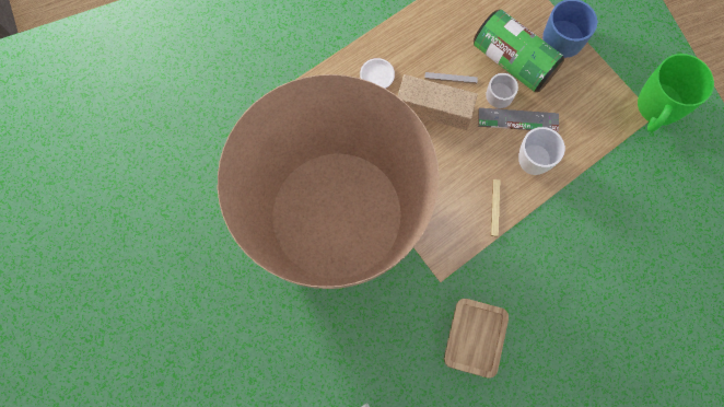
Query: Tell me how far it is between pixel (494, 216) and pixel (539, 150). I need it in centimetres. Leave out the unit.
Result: 12
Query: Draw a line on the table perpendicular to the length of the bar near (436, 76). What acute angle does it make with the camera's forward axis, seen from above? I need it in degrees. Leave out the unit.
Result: 6
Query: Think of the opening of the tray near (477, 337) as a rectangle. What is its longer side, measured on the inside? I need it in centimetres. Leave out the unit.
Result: 8
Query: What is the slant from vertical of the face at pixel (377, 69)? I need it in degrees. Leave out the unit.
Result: 88
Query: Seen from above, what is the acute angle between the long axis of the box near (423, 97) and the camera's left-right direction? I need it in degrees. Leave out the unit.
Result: 16
